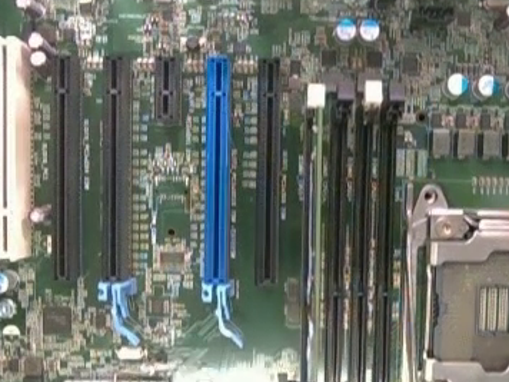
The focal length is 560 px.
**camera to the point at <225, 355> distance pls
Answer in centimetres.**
23.4 centimeters

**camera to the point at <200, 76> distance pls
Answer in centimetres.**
23.6 centimeters

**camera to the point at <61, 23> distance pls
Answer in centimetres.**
23.8 centimeters

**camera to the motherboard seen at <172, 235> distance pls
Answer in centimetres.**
23.5 centimeters

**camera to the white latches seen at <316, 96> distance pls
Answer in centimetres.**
21.4 centimeters

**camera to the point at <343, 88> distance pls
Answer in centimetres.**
21.4 centimeters

